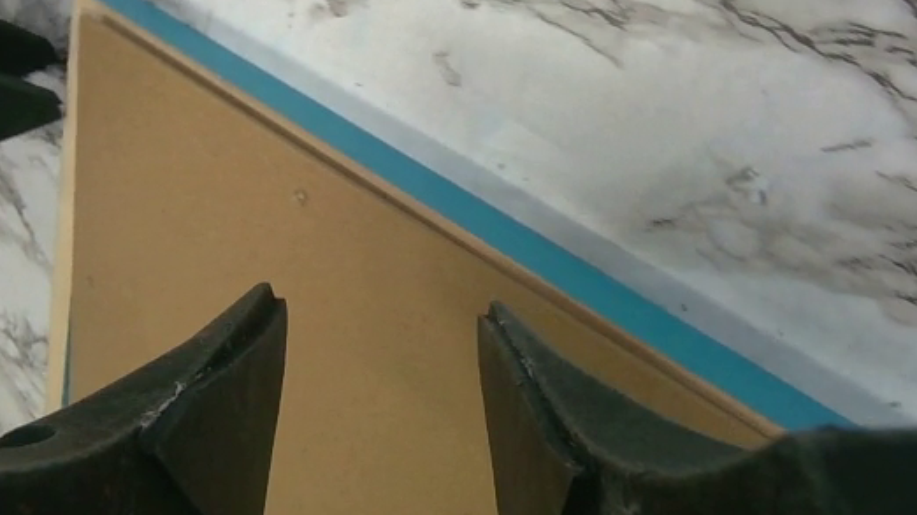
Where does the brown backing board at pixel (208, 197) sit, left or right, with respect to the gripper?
left
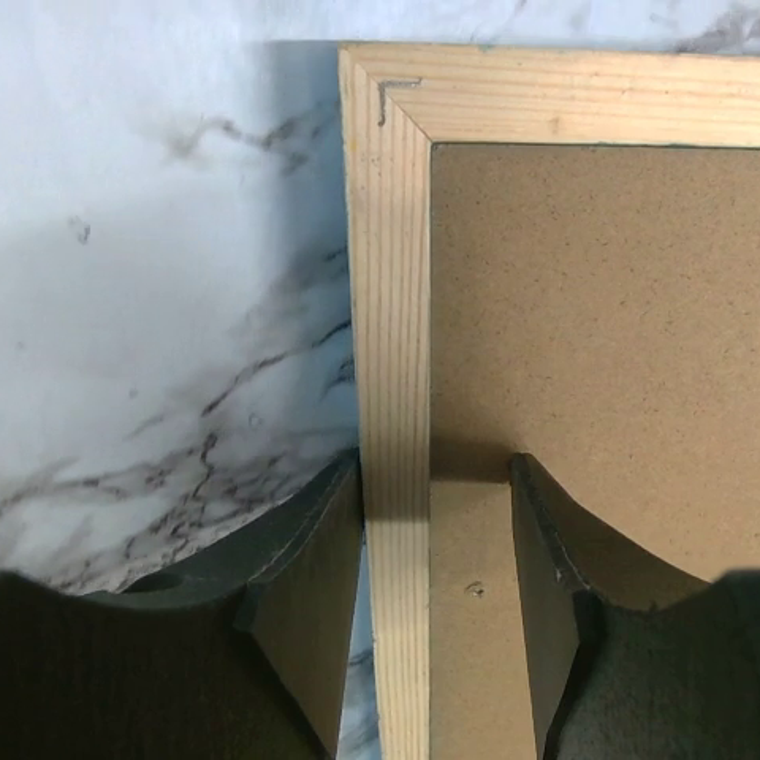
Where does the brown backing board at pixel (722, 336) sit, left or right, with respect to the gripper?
right
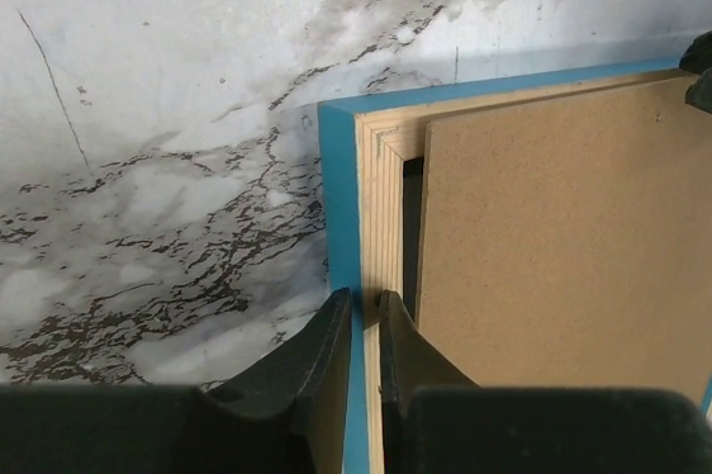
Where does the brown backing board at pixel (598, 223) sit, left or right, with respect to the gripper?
right
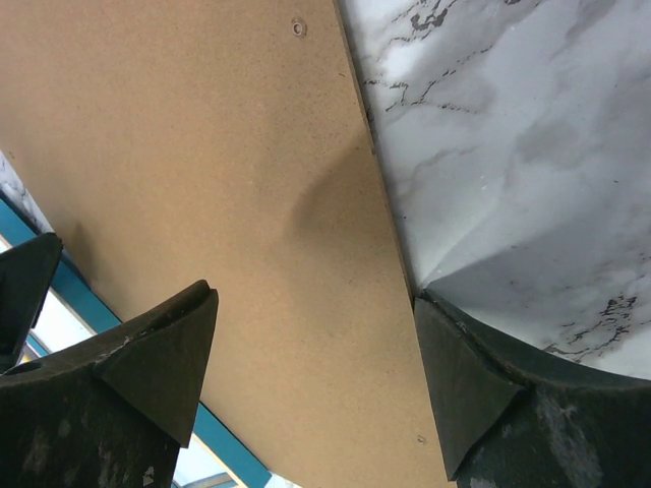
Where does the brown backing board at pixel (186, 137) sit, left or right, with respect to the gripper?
left
